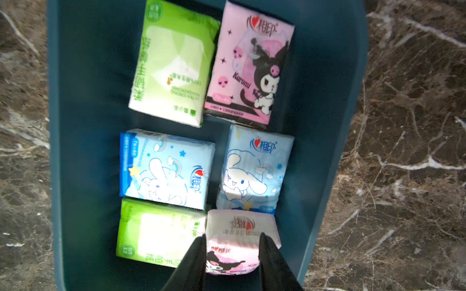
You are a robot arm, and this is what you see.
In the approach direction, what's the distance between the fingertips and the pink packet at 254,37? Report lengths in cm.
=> 7.0 centimeters
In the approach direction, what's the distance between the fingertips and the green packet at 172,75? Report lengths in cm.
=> 6.0 centimeters
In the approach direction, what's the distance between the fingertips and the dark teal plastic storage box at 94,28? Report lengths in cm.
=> 5.3 centimeters
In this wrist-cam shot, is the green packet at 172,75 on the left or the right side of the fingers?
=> left
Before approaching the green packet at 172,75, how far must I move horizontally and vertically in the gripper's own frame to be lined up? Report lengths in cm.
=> 4.2 centimeters left / 8.0 centimeters up
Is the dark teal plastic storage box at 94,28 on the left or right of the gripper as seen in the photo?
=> left
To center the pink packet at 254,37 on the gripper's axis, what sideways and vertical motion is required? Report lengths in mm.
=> 15 millimeters right / 102 millimeters up
